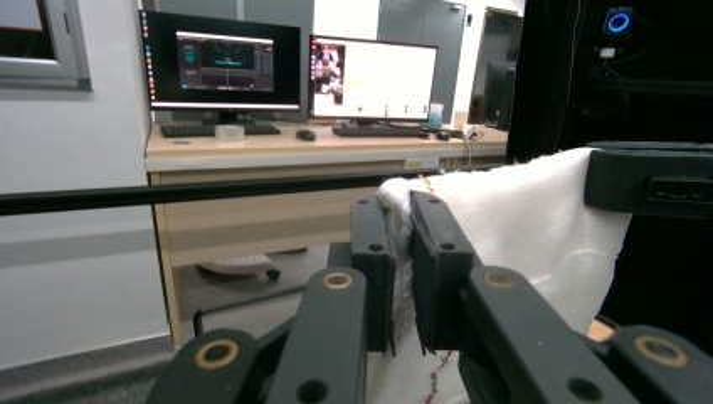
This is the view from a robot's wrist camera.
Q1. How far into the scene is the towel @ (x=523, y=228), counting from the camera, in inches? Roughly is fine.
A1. I'd estimate 5 in.

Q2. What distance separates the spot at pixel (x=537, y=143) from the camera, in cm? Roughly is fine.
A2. Approximately 141 cm.

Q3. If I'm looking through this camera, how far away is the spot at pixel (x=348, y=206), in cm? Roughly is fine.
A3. Its depth is about 149 cm.

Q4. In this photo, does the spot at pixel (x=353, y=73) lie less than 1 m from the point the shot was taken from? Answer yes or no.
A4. No

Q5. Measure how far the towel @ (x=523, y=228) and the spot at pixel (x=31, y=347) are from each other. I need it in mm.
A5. approx 1506 mm

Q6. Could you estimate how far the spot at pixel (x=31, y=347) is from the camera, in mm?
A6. Roughly 1110 mm.

